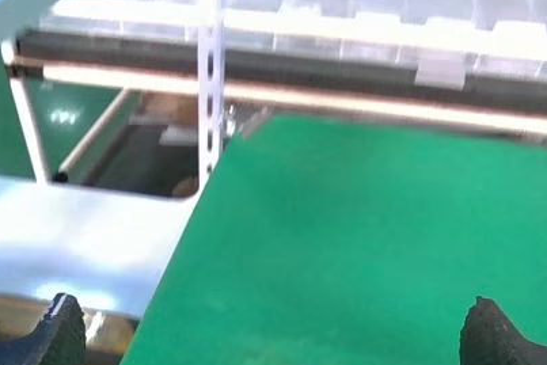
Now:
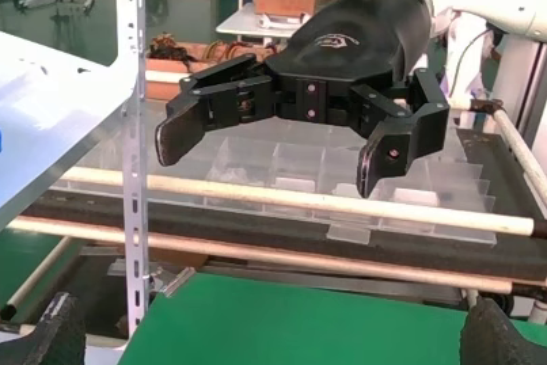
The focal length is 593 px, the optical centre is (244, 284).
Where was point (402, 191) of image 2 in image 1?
[504, 25]
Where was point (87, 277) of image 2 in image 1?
[138, 147]
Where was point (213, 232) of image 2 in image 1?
[285, 77]
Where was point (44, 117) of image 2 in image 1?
out of view
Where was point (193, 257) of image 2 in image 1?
[260, 108]
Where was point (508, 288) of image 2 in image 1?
out of view
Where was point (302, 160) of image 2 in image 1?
out of view
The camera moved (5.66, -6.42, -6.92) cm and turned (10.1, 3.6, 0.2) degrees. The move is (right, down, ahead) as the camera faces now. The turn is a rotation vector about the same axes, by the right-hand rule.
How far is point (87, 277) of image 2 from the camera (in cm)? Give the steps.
Same point in image 1: (138, 147)
Lens distortion: small
Corrected for the turn = (138, 147) rotated by (-10.1, -3.6, -0.2) degrees = (102, 253)
Disparity in y = 253 - 277 = -24 px
Pixels from centre = 253 - 284 = -31 px
Depth = (focal length * move down - pixels from centre * move ahead) / disparity = (593 * (-6.42) - (-31) * (-6.92)) / (-24) = (-3807.06 - 214.52) / (-24) = -4021.58 / (-24) = 167.6 cm
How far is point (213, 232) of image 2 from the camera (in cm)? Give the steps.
Same point in image 1: (285, 77)
Lens distortion: small
Corrected for the turn = (285, 77) rotated by (-10.1, -3.6, -0.2) degrees = (246, 189)
Disparity in y = 189 - 232 = -43 px
Pixels from centre = 189 - 284 = -95 px
Depth = (focal length * move down - pixels from centre * move ahead) / disparity = (593 * (-6.42) - (-95) * (-6.92)) / (-43) = (-3807.06 - 657.4) / (-43) = -4464.46 / (-43) = 103.8 cm
